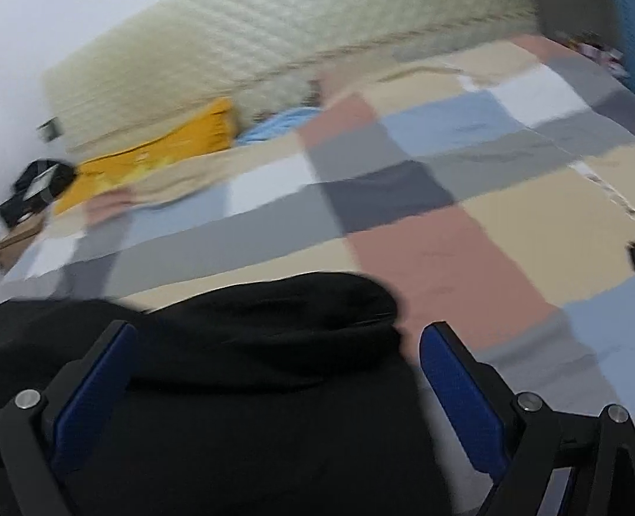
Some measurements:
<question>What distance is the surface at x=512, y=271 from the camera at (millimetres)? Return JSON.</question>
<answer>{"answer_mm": 370}</answer>
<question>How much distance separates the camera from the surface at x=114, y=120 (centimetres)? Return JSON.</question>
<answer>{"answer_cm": 100.5}</answer>
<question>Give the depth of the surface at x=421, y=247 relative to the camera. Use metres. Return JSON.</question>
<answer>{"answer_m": 0.442}</answer>
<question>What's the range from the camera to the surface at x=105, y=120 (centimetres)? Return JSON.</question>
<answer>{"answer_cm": 100.5}</answer>
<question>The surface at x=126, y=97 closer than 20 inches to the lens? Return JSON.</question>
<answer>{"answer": false}</answer>
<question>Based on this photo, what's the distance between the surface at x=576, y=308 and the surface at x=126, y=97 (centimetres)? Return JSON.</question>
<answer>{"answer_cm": 123.9}</answer>
